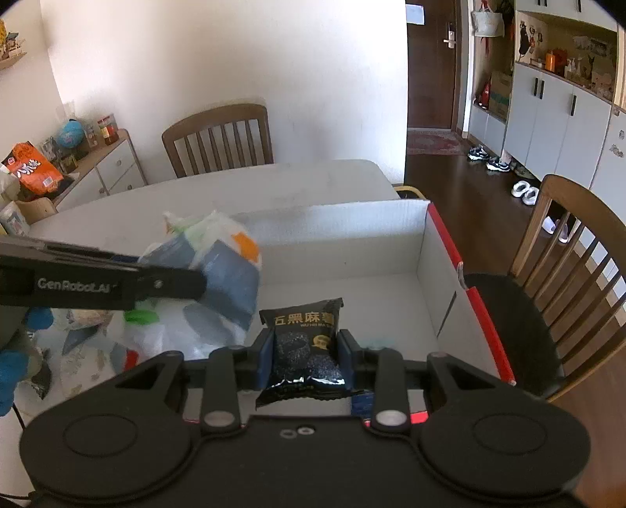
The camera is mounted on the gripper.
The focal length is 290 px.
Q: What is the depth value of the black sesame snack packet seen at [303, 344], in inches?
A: 5.4 in
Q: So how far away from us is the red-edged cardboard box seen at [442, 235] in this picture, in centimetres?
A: 25.8 cm
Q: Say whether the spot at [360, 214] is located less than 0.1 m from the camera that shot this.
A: no
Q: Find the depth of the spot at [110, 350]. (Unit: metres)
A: 0.322 m
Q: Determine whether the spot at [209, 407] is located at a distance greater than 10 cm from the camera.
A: no
